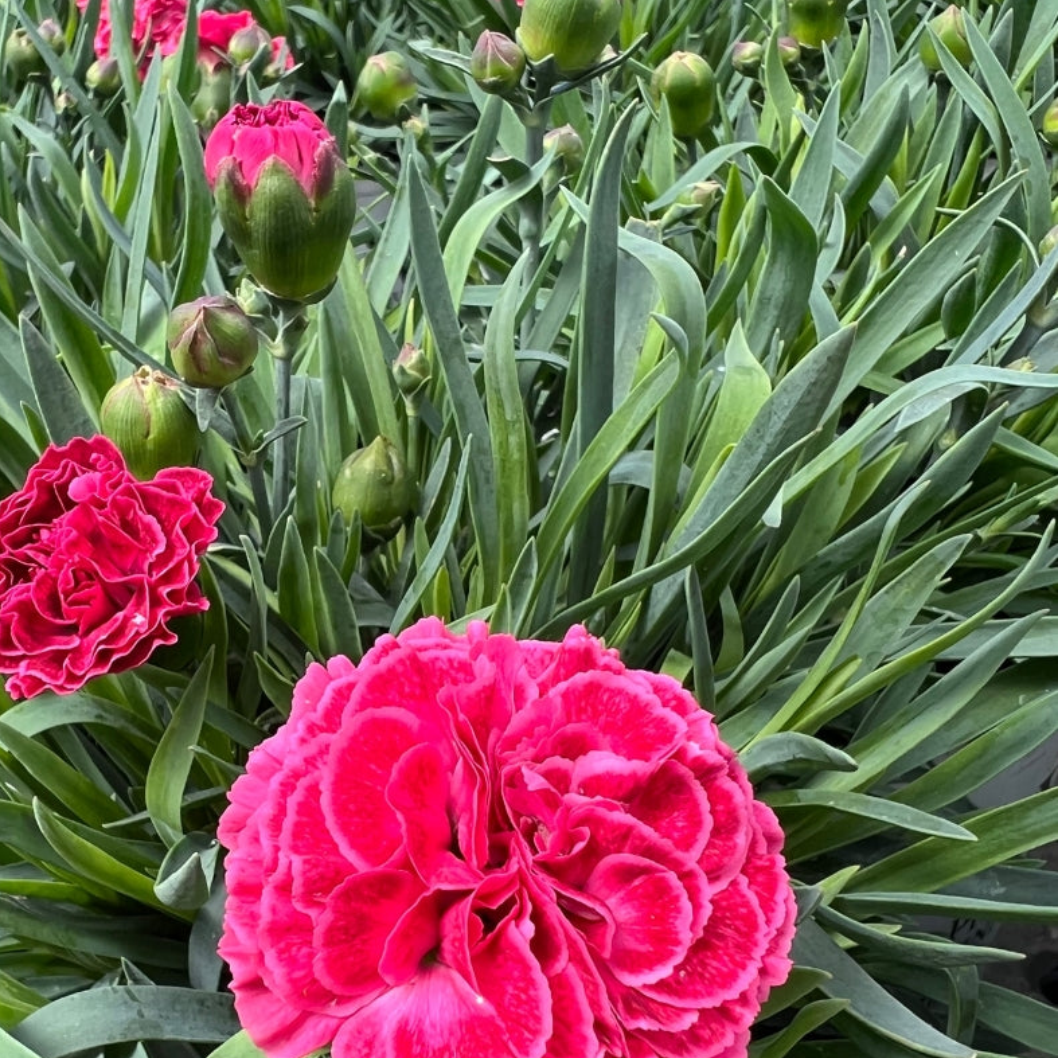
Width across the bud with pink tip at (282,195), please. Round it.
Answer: 2 centimetres
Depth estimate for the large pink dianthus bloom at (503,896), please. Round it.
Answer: 22 centimetres
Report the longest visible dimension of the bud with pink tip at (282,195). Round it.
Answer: 3 centimetres
